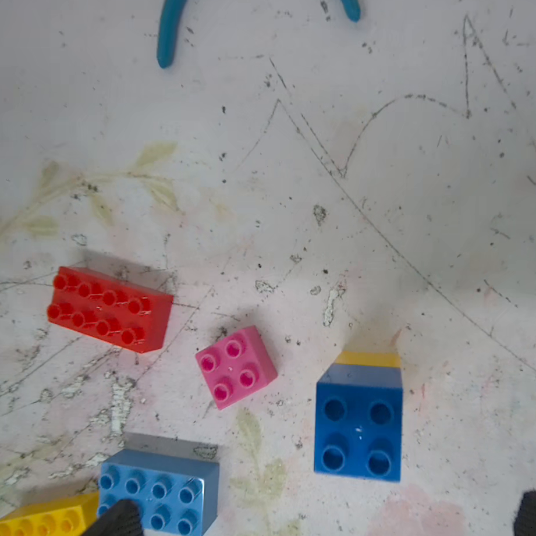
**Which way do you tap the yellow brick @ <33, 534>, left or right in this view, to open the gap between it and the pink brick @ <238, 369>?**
Left

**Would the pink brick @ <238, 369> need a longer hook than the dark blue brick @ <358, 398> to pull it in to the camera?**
Yes

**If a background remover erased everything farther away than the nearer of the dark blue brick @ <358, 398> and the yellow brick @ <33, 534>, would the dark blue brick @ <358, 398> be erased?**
No

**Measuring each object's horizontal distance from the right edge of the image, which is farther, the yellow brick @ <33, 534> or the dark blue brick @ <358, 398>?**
The yellow brick

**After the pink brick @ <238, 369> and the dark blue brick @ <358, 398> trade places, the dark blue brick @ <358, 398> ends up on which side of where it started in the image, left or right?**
Left

